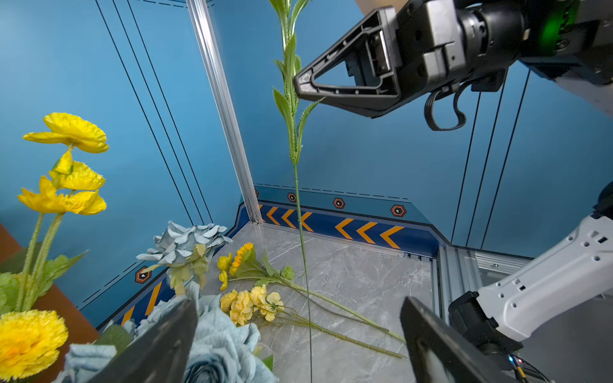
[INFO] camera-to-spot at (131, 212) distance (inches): 22.7
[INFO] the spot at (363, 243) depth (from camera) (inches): 29.1
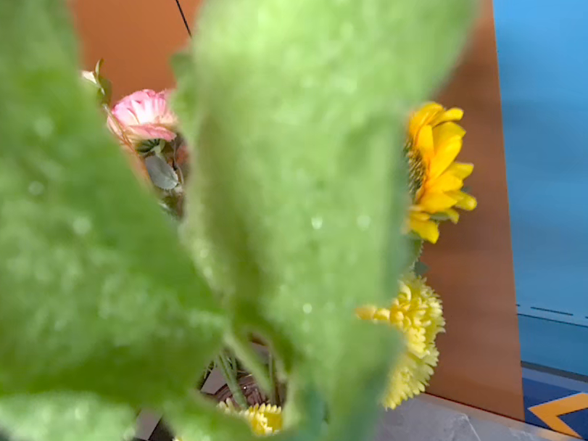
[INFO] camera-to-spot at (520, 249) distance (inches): 16.7
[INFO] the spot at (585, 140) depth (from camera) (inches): 13.5
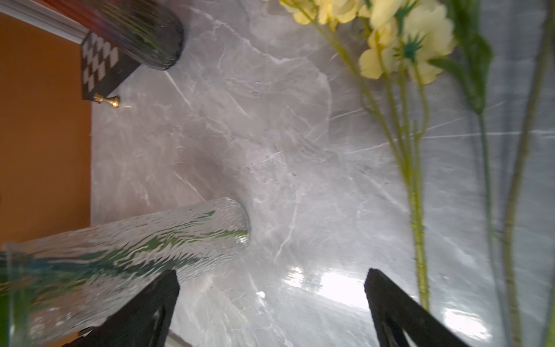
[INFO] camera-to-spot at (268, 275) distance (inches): 10.0
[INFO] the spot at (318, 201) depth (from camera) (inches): 8.6
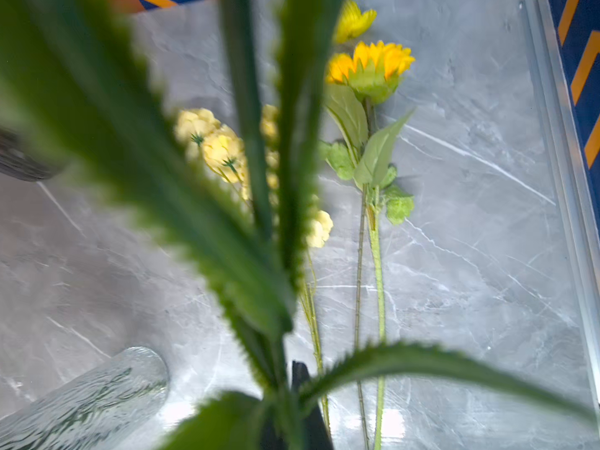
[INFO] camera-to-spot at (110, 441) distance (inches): 11.2
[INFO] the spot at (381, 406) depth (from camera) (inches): 13.1
